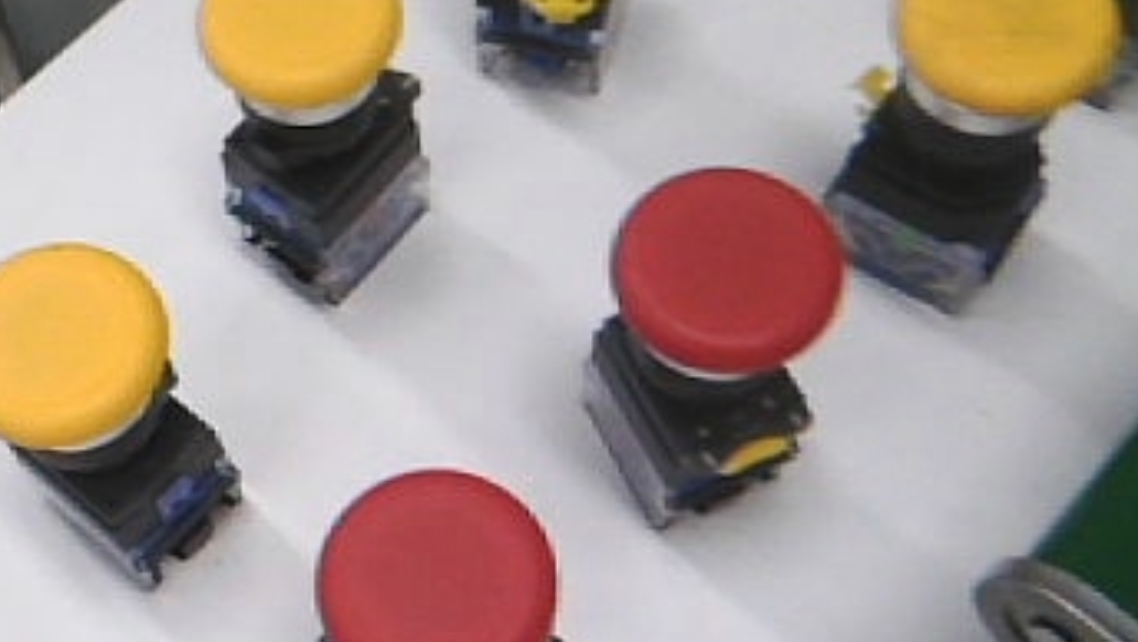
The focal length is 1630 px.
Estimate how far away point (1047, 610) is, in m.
0.253
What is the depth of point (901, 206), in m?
0.324
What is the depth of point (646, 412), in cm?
30.3
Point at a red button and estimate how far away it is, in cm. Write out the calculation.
Pixel: (435, 584)
Edge pixels: (319, 587), (554, 587)
Size in pixels = 554 - 319 = 235 px
True size ~ 3.7 cm
Distance = focal length * true size / size in pixels = 1630 * 3.7 / 235 = 25.7 cm
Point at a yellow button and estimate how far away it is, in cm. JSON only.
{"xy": [61, 339], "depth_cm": 27.4}
